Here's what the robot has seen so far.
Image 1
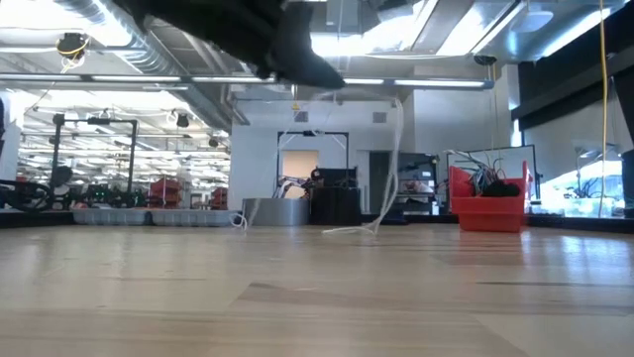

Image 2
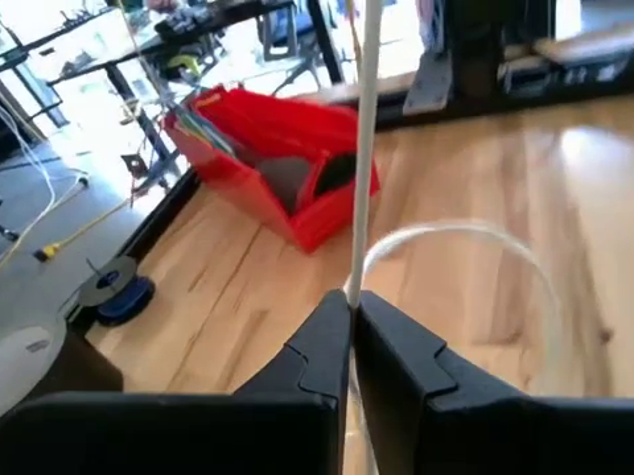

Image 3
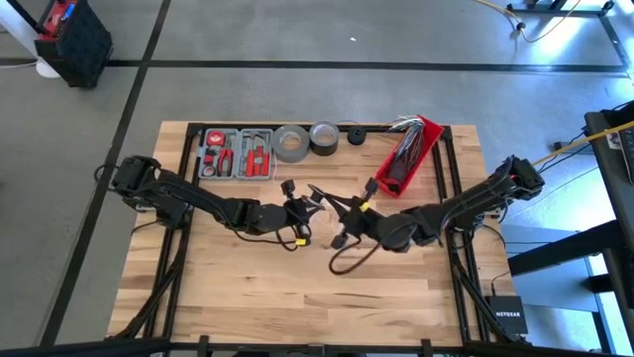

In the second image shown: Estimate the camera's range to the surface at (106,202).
About 3.02 metres.

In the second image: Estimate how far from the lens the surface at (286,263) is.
About 0.42 metres.

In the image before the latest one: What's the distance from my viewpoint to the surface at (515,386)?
About 0.26 metres.

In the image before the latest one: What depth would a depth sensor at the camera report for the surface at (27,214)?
About 3.25 metres.

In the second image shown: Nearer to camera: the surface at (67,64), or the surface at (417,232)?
The surface at (417,232).

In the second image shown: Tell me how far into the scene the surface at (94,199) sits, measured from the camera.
About 3.13 metres.

